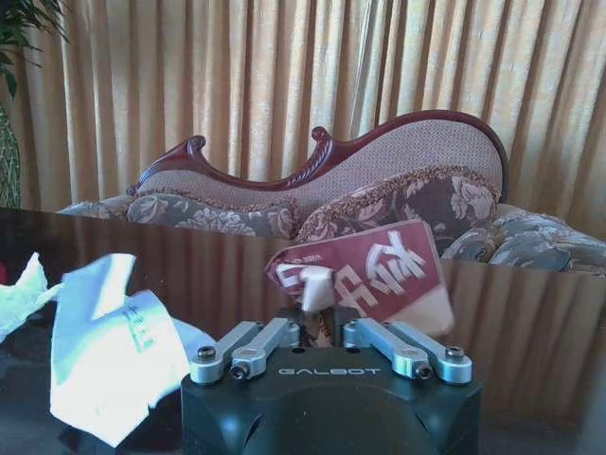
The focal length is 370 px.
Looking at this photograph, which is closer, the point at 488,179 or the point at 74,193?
the point at 488,179

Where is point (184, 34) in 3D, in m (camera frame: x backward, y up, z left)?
(-2.082, 1.103, 0.650)

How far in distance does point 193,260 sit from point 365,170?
125.0cm

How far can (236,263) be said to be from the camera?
0.39m

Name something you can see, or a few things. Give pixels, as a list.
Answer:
- red packet (364, 276)

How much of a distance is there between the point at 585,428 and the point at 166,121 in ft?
7.80

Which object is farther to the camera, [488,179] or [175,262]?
[488,179]

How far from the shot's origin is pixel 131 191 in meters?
1.74

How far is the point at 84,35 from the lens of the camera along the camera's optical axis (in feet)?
7.03

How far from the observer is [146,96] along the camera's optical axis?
7.230 feet

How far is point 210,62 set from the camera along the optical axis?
2.10 meters

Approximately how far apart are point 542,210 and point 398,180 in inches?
46.84

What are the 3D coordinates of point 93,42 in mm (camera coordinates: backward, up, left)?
(-2147, 1096, 1203)

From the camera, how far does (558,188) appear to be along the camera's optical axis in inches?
78.87

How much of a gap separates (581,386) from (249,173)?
2.08 meters

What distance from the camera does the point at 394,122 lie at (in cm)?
156.5

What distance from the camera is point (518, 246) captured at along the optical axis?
893 millimetres

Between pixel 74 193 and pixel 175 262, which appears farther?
pixel 74 193
